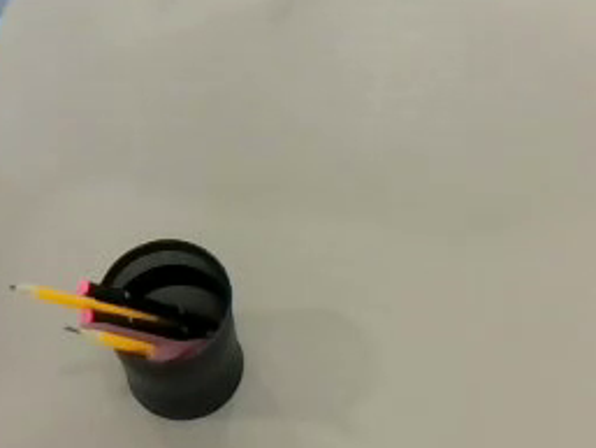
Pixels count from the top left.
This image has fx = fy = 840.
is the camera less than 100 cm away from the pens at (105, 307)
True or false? true
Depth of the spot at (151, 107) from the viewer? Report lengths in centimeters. It's about 70.2 cm away.
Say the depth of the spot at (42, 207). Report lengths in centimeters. Its depth is about 65.1 cm.
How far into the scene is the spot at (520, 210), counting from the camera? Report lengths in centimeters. Around 64.2 cm.
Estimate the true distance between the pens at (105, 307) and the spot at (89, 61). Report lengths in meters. About 0.328 m, straight-line.
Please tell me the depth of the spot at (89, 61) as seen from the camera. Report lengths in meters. About 0.735 m from the camera.
